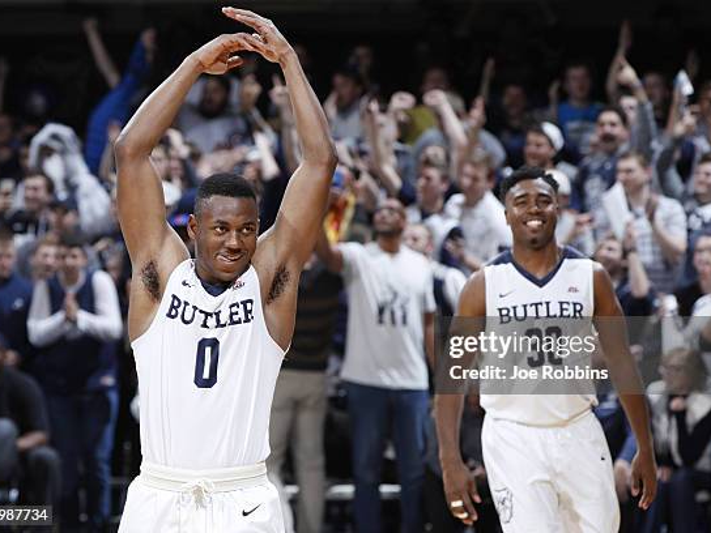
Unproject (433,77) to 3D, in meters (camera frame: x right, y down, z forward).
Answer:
(0.63, -1.53, 21.14)

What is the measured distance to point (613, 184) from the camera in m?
18.0

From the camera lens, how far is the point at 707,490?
1532 centimetres

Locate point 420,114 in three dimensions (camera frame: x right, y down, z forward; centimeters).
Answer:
(52, -123, 2108)

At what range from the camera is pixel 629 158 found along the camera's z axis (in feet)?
57.1

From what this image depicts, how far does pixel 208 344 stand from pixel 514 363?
10.7 ft

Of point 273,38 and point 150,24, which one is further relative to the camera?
point 150,24

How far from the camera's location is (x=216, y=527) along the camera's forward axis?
8.24m

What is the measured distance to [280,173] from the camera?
18.4 metres

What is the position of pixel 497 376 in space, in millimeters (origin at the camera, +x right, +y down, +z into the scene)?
(624, 486, 11489)

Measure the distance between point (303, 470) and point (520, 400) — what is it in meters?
4.98

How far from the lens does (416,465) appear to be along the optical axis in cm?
1601

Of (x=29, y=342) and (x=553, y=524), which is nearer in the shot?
(x=553, y=524)

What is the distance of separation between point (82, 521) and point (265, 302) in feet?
28.5

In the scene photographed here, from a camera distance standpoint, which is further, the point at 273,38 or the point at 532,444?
the point at 532,444

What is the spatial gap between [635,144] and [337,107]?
3.25m

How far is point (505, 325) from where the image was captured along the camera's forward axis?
38.2 ft

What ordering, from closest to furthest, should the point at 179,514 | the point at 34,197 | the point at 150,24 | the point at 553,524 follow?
the point at 179,514 → the point at 553,524 → the point at 34,197 → the point at 150,24

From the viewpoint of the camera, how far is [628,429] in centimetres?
1566

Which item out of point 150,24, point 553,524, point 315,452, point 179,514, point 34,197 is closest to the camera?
point 179,514

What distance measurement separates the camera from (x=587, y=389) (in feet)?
37.4

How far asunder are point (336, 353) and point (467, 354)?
213 inches

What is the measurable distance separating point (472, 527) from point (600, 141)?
149 inches
